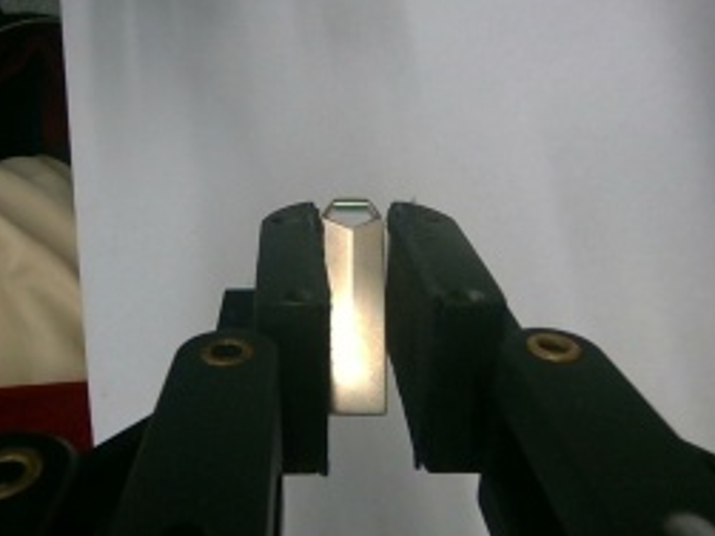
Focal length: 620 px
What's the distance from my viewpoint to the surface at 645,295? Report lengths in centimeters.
I'd say 18.4 cm.

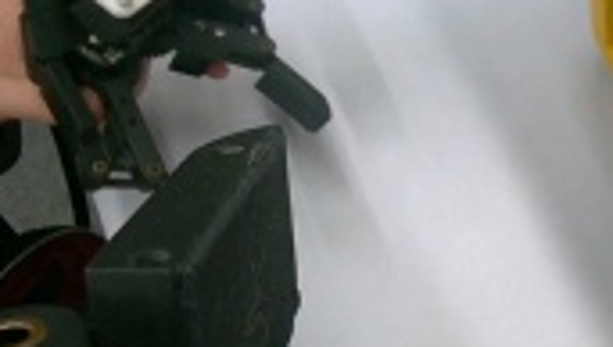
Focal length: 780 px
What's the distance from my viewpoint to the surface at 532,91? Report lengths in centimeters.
I'd say 41.4 cm.

